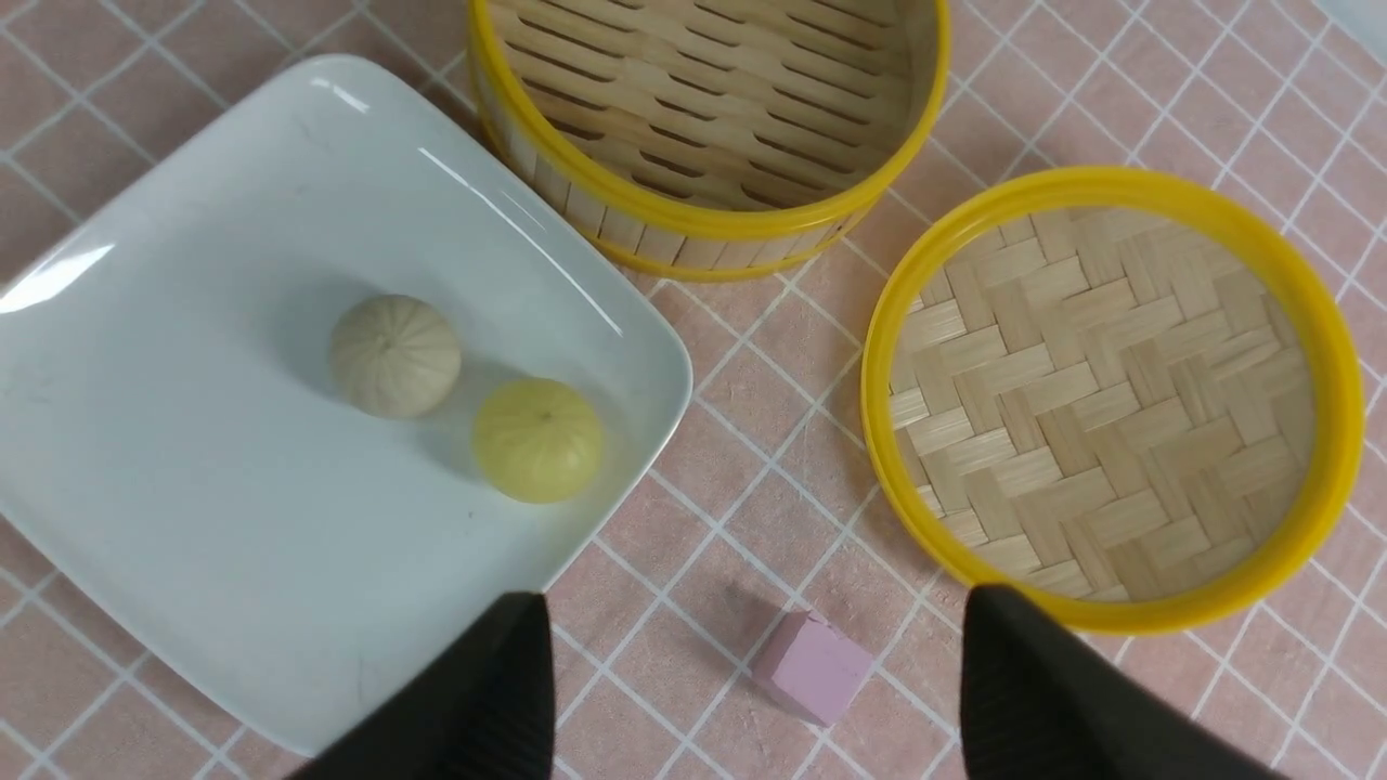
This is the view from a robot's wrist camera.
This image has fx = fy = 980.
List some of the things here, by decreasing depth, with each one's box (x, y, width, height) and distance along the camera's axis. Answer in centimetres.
1. yellow round object: [861, 168, 502, 466]; 49.4 cm
2. bamboo steamer basket: [863, 168, 500, 466]; 48.7 cm
3. woven bamboo lid: [489, 0, 449, 211]; 48.1 cm
4. bamboo steamer basket: [469, 0, 479, 281]; 47.0 cm
5. pink block: [752, 612, 120, 114]; 41.6 cm
6. white plastic tray: [0, 56, 691, 698]; 41.1 cm
7. yellow round object: [471, 378, 133, 126]; 40.3 cm
8. beige round object: [330, 295, 131, 123]; 39.9 cm

